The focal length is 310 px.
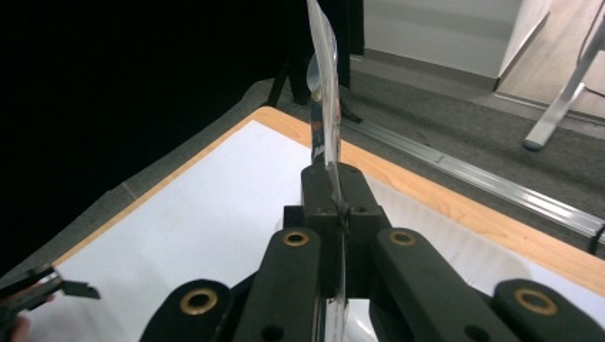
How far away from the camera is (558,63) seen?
1.58m

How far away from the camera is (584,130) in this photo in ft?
4.20

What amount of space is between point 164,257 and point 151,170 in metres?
1.20

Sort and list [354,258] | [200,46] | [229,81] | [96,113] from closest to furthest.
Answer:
[354,258] < [96,113] < [200,46] < [229,81]

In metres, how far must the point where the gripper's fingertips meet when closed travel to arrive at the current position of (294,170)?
0.42

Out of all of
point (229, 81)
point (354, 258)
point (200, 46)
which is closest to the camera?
point (354, 258)

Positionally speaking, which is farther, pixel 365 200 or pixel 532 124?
pixel 532 124

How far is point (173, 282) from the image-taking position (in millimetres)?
432

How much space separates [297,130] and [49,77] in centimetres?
93.3

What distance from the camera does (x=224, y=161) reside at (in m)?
0.58

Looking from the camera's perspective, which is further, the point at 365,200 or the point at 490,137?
the point at 490,137

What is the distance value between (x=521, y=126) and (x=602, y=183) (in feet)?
1.19

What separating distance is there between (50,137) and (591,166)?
200.1 cm

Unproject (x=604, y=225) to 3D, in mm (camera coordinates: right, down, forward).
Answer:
(992, 182, 1014)

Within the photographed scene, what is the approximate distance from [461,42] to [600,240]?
100.3 cm

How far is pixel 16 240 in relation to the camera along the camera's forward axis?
3.889 ft

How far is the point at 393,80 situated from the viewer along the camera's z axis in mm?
1733

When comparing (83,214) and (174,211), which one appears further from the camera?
(83,214)

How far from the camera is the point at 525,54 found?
1673 mm

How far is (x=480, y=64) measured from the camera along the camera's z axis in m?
1.50

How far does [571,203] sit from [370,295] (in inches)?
54.21

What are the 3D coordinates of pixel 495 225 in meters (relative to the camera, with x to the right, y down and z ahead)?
(0.269, 0.077, 0.427)

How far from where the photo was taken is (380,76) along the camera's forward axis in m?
1.78

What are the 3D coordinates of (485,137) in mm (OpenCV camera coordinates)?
(804, -145, 1349)

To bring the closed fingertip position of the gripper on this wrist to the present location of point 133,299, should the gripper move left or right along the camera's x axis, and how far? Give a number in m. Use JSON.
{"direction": "left", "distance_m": 0.241}

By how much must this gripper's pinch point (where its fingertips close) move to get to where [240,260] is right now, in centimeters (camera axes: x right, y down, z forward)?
(-9.6, 12.0, 32.7)

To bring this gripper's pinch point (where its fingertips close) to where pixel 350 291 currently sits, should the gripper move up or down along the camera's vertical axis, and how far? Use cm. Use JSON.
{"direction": "down", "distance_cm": 2.5}
